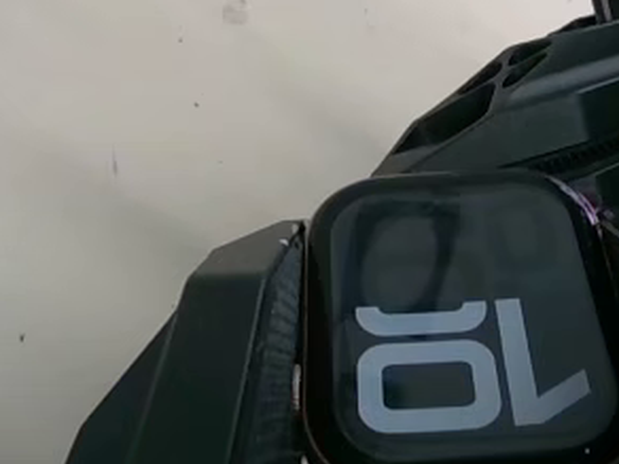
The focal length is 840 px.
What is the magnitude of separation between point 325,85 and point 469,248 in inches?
8.11

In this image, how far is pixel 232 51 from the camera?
0.27 metres

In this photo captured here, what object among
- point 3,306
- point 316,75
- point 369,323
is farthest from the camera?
point 316,75

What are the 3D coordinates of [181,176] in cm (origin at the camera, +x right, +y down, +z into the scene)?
(-3.4, -1.5, 22.5)

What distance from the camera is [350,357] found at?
0.09 metres

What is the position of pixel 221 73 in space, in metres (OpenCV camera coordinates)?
(-0.028, -0.050, 0.263)

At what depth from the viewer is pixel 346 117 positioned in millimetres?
286

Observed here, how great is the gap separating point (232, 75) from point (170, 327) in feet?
0.64

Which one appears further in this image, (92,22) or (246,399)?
(92,22)

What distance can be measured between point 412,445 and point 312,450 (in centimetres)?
1.0

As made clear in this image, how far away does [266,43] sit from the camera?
0.942ft

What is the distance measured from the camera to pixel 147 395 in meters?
0.07

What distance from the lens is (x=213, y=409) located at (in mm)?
67

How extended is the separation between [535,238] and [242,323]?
36 millimetres

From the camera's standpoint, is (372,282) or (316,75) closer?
(372,282)

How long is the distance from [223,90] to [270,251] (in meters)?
0.17

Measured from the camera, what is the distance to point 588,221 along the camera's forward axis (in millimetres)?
94

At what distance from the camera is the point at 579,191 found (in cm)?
10.8

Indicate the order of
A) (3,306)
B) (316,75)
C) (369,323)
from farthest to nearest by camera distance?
(316,75) → (3,306) → (369,323)

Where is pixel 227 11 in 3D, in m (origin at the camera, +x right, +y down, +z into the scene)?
(-0.029, -0.077, 0.287)

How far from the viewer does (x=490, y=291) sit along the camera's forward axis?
0.292 ft

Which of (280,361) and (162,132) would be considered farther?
(162,132)

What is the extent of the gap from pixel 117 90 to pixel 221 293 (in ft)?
0.53
